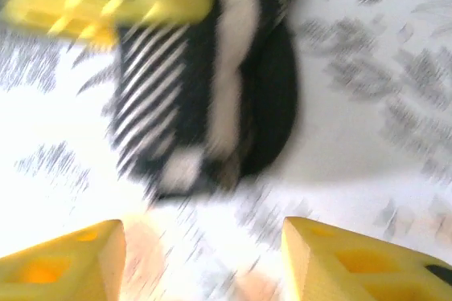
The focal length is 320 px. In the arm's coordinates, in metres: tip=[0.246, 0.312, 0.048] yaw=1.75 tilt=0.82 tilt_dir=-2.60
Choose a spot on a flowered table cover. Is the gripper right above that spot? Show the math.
Flowered table cover: pixel (364, 167)
Going straight down, the gripper lands at: (237, 229)
Offset right in the image ≈ 0.051 m
Offset up in the image ≈ 0.021 m
Image right, in the arm's axes = (cos(yaw), sin(yaw)) = (cos(1.75), sin(1.75)) = (-0.178, 0.984)
Image up, in the arm's axes = (-sin(yaw), cos(yaw)) = (-0.984, -0.178)
Move = offset right × image right + offset up × image up = 0.051 × (-0.178, 0.984) + 0.021 × (-0.984, -0.178) = (-0.030, 0.046) m
New position = tip + move = (0.246, 0.312) + (-0.030, 0.046) = (0.216, 0.358) m
Distance to move = √((-0.030)² + 0.046²) = 0.055 m
Lined up (within 0.02 m)? 0.055 ≥ 0.02, so no
